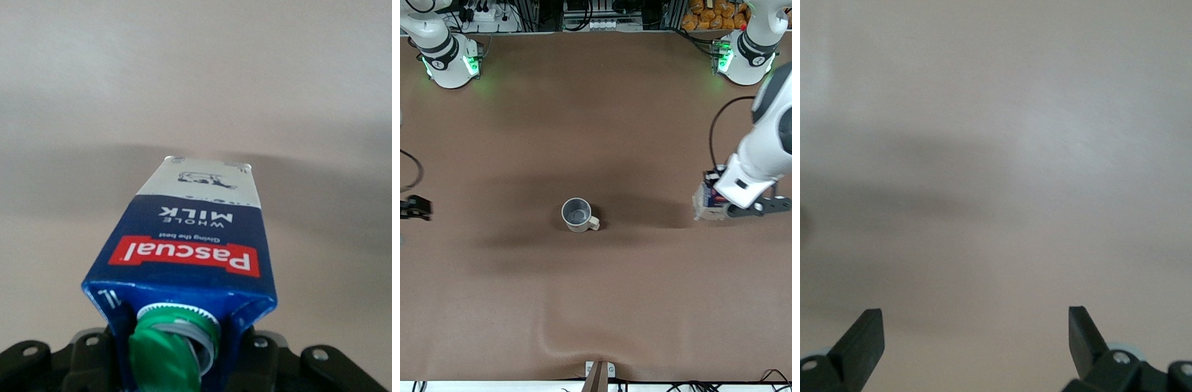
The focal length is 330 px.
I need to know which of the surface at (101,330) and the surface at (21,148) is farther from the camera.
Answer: The surface at (21,148).
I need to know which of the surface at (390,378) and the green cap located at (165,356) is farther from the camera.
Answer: The surface at (390,378).
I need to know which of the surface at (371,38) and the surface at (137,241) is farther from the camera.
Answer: The surface at (371,38).
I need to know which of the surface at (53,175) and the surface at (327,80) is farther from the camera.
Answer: The surface at (53,175).
